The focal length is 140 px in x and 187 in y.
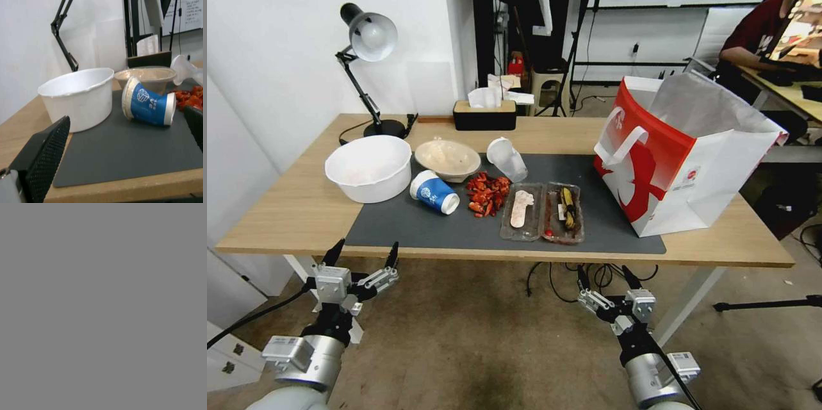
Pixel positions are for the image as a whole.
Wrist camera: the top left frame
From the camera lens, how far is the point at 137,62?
2.291 feet

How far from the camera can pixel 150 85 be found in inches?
15.09

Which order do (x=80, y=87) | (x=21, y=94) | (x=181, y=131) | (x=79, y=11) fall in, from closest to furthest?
(x=181, y=131) → (x=80, y=87) → (x=79, y=11) → (x=21, y=94)

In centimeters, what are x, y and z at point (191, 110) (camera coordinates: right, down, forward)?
(7.2, 0.6, 10.4)

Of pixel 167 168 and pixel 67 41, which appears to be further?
pixel 67 41

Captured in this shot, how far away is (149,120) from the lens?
0.318m

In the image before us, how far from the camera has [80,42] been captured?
2.674 feet

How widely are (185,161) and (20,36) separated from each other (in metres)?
0.944

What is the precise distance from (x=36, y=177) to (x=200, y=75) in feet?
1.636

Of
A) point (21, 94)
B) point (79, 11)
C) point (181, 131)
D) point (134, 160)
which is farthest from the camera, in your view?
point (21, 94)

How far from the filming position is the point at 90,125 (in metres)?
0.378

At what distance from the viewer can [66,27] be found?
80.0 centimetres

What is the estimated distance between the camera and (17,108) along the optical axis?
0.981 m

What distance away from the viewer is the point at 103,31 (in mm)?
736

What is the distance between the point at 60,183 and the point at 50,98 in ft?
0.510

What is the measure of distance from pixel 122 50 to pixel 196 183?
64.3 centimetres

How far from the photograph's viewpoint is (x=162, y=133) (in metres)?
0.296

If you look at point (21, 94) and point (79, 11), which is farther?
point (21, 94)

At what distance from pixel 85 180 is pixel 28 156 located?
0.617 ft

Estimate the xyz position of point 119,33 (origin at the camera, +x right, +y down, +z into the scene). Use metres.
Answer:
(0.095, -0.272, 0.731)

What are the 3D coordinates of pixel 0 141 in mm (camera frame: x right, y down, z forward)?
(-302, 91, 438)

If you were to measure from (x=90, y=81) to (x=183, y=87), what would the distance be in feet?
1.130

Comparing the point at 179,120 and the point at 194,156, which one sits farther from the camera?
the point at 179,120
